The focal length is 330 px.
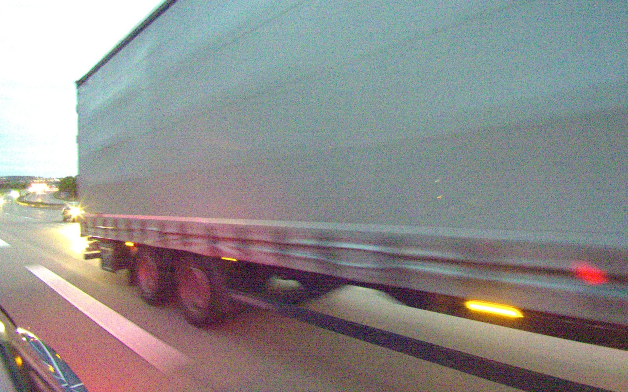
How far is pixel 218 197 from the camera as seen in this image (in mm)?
3298

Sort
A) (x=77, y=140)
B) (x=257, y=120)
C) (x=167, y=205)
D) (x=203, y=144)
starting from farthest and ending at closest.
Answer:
1. (x=77, y=140)
2. (x=167, y=205)
3. (x=203, y=144)
4. (x=257, y=120)

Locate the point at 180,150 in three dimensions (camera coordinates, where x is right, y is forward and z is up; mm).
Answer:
(-1512, 3843, 506)

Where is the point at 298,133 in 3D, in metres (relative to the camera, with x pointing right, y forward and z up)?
(-0.09, 2.62, 0.48)

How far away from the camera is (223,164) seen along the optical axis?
126 inches

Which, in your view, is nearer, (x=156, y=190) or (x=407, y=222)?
(x=407, y=222)

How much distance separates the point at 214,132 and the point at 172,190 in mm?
1164

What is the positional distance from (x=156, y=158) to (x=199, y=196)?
3.78 feet

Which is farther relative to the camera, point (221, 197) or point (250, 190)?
point (221, 197)

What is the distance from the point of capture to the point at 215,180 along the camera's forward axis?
3.48 m

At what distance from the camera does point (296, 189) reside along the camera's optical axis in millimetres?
2635

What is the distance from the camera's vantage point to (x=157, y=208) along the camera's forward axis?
4278mm

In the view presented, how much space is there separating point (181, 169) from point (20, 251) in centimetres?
981

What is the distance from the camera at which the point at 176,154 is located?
395cm

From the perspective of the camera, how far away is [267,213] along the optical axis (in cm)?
288

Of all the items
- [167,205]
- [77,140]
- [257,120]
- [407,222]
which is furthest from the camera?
[77,140]

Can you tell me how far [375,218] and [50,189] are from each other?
30.0ft

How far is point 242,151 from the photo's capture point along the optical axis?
3094mm

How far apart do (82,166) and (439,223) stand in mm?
6890

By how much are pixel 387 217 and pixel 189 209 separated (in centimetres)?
258

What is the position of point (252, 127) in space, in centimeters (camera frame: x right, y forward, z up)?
(-52, 298, 60)

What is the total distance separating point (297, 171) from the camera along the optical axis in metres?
2.65

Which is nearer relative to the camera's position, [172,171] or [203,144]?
[203,144]
